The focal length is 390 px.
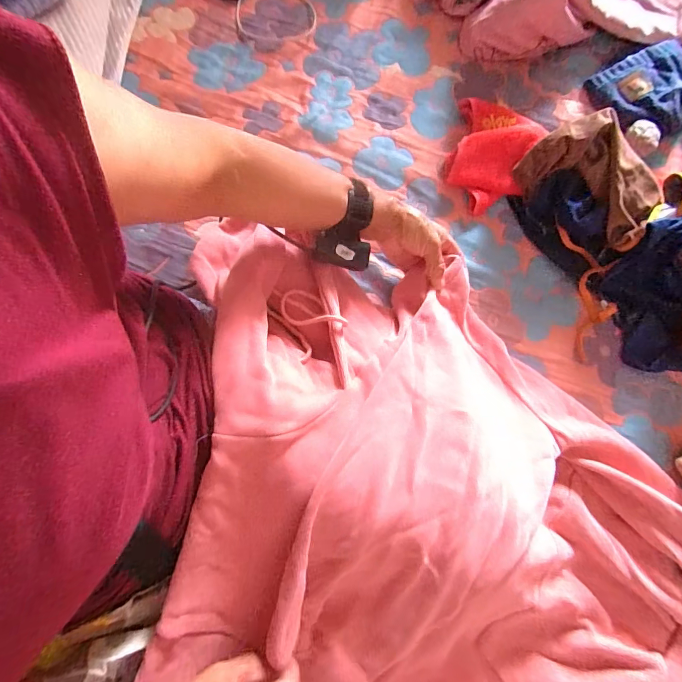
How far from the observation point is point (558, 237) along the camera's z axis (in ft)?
1.81

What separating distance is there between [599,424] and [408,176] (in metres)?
0.44

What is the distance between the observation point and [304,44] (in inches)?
24.08

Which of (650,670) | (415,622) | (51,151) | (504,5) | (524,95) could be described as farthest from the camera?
(524,95)

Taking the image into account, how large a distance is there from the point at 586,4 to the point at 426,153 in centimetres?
31.6

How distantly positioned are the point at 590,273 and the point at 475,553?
408mm

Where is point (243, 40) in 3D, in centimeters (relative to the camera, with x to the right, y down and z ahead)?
(-16.1, -50.0, 61.8)

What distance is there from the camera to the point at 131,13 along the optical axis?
23.22 inches

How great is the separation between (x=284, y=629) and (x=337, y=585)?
6.0cm

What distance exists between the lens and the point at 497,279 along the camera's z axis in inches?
22.38

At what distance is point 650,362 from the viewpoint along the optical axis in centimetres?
52.9

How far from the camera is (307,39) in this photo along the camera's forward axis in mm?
609

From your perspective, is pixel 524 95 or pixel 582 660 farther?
pixel 524 95

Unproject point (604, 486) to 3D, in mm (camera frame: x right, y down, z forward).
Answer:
(331, 181, 497)

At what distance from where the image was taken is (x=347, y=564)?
0.39 m

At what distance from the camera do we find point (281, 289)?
17.92 inches

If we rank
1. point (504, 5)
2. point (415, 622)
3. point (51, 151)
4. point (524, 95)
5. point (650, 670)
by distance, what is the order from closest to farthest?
point (51, 151) → point (415, 622) → point (650, 670) → point (504, 5) → point (524, 95)

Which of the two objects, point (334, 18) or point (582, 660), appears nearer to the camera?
point (582, 660)

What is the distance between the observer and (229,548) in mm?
395

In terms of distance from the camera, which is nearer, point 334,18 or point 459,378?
point 459,378

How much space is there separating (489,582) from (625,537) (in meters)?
0.23

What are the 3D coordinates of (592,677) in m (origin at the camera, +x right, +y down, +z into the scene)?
(0.292, 0.389, 0.472)

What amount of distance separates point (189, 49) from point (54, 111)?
0.61 meters
